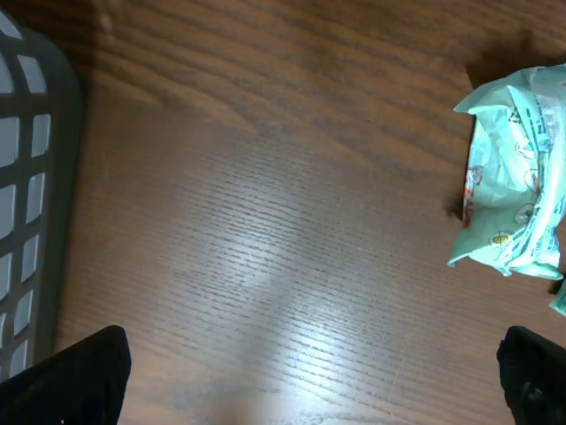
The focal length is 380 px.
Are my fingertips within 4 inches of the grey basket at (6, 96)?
No
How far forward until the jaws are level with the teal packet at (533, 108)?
4.5 inches
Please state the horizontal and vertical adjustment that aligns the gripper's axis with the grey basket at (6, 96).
5.0 inches to the left, then 1.8 inches up
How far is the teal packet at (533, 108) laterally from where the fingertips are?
4.2 inches to the right
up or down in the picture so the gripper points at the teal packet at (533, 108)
Up
